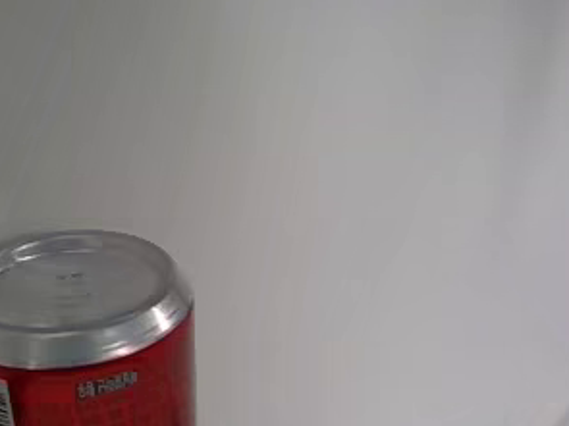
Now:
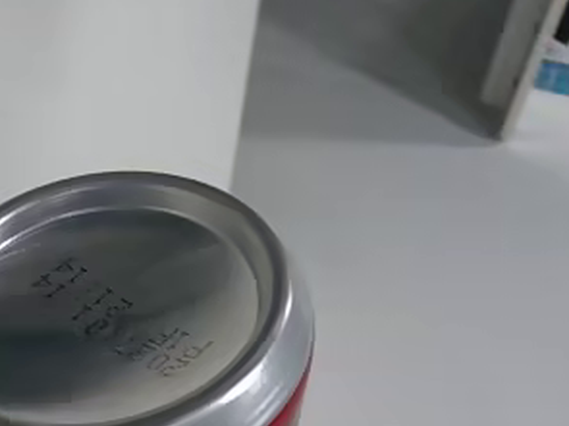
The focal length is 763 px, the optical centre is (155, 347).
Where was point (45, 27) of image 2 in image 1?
[525, 139]
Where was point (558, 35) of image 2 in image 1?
out of view
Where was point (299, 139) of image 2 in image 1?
out of view
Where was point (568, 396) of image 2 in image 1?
out of view
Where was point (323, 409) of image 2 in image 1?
out of view
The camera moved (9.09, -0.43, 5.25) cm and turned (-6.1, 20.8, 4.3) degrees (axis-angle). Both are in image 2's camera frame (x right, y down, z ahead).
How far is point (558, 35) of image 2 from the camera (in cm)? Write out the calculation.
In image 1: out of view, so can't triangulate
Depth by eye: about 175.1 cm
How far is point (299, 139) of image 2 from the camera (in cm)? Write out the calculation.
In image 1: out of view, so can't triangulate
Depth by eye: about 125.2 cm
